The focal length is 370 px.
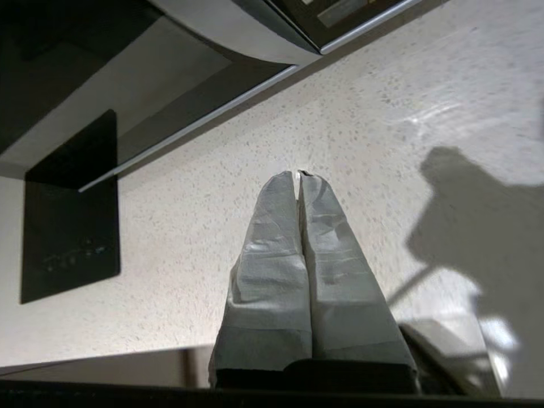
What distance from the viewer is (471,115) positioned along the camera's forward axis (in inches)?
10.63

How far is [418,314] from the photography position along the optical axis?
27.1 cm

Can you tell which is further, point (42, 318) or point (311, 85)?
point (42, 318)

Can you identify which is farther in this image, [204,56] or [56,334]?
[56,334]

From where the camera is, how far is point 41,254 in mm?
608

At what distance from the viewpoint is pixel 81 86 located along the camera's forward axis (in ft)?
0.968

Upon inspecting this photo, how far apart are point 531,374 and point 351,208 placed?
161mm

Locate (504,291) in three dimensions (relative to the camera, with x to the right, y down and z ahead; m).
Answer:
(0.152, 0.057, 0.244)

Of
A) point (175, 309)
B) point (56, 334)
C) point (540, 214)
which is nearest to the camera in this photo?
point (540, 214)

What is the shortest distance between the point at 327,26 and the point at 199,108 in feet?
0.476

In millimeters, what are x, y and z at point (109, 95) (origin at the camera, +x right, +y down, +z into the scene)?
(-141, -94, 312)

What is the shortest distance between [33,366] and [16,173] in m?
0.349

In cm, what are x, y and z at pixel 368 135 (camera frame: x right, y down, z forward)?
(8.1, -5.8, 31.2)

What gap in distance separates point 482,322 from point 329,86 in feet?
0.745

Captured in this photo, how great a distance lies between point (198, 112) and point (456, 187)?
24.2 cm

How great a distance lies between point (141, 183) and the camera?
47.9 cm

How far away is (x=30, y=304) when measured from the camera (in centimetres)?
61.8

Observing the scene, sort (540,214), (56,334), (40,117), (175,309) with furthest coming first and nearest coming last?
1. (56,334)
2. (175,309)
3. (40,117)
4. (540,214)

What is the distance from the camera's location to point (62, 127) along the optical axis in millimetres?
346

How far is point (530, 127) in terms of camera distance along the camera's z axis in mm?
249

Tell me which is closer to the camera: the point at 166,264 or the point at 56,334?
the point at 166,264

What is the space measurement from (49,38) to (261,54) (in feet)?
0.473

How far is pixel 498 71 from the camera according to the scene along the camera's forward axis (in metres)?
0.264
